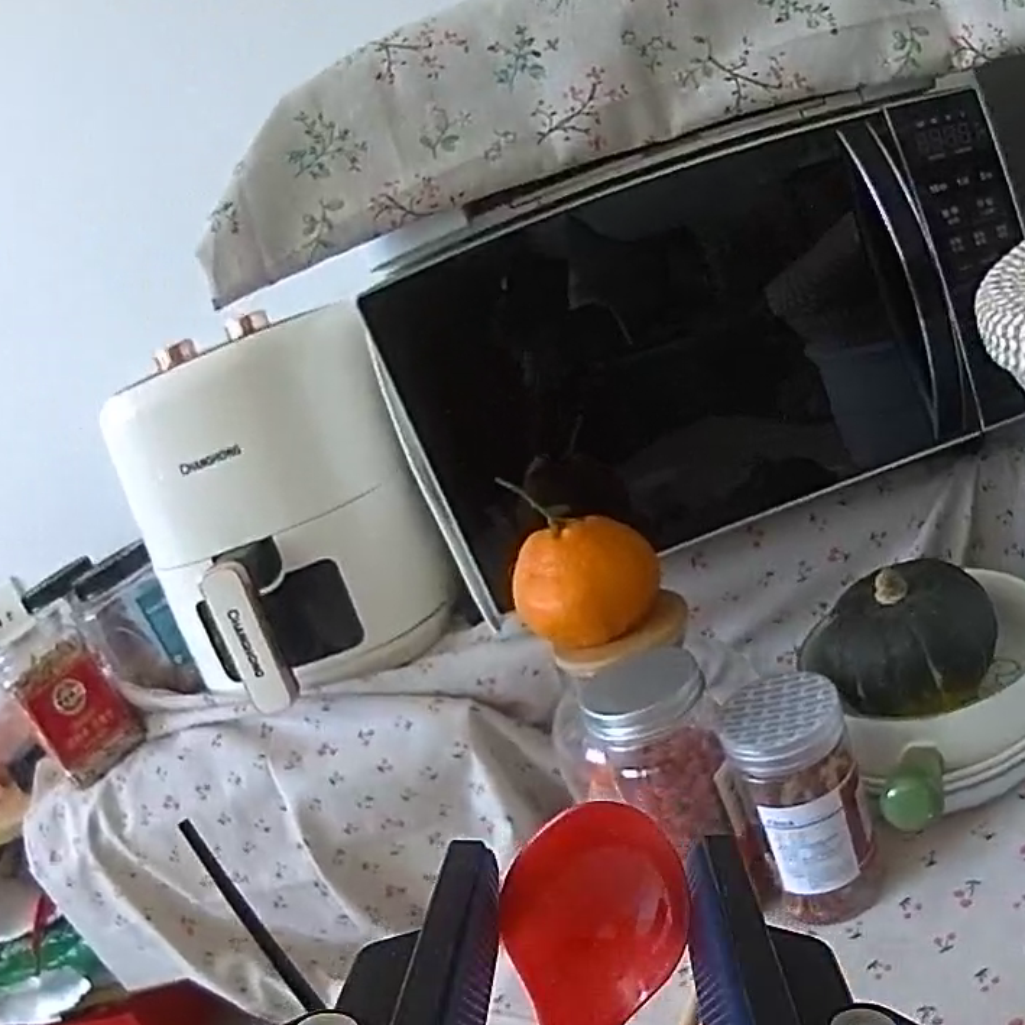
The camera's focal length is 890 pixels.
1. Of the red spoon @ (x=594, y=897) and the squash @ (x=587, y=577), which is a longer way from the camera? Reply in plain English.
The squash, I'd say.
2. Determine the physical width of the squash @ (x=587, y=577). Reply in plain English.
The squash @ (x=587, y=577): about 8 cm.
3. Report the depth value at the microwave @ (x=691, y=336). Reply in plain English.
Maybe 55 cm.
